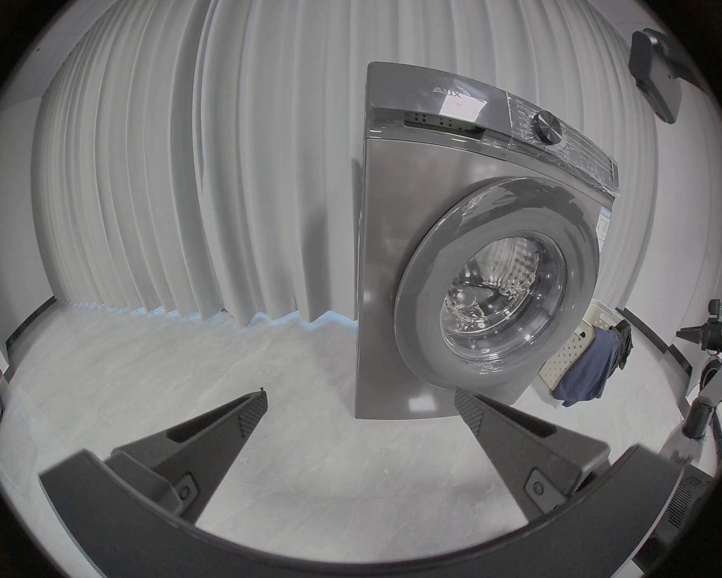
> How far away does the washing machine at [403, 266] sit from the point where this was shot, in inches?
12.9 inches
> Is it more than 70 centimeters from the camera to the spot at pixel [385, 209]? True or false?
False
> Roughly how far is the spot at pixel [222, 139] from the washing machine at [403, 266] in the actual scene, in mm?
893 millimeters
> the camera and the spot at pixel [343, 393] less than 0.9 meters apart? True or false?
True
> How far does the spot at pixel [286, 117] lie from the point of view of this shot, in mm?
586 millimeters
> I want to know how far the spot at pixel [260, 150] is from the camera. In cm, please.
64.5 centimeters
